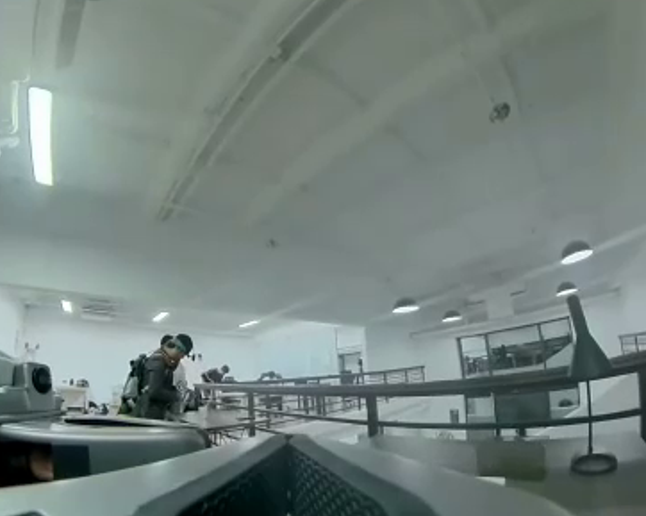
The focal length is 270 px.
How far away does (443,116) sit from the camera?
9.709 feet

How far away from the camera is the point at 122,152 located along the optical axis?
8.497 feet

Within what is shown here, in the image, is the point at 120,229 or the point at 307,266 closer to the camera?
the point at 120,229

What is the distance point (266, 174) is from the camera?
3544 mm

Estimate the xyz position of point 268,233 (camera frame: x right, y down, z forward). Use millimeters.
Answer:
(-945, -453, 4733)

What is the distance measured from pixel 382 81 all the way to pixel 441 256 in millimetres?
4352

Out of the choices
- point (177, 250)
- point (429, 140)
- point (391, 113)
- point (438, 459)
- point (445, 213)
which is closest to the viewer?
point (438, 459)

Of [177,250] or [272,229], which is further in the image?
[272,229]

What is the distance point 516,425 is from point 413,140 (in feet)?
10.392

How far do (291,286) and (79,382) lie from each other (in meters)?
6.542

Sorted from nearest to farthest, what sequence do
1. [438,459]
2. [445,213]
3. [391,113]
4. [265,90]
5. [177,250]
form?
1. [438,459]
2. [265,90]
3. [391,113]
4. [177,250]
5. [445,213]

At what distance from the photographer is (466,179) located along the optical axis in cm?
392.9

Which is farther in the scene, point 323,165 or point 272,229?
point 272,229

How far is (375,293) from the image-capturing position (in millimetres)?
5981

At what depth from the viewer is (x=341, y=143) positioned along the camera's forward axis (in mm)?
3135

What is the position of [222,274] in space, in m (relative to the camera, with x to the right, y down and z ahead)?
(-1.692, 0.239, 4.370)

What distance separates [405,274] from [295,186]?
3713 millimetres

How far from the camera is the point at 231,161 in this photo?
10.626 ft

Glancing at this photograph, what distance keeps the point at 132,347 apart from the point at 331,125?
724.8 cm

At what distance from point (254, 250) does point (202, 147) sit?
223.7 centimetres

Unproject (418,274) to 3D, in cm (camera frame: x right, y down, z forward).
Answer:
(228.4, 34.1, 641.2)

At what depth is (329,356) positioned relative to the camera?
629.3 cm

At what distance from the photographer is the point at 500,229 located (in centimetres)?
507.0
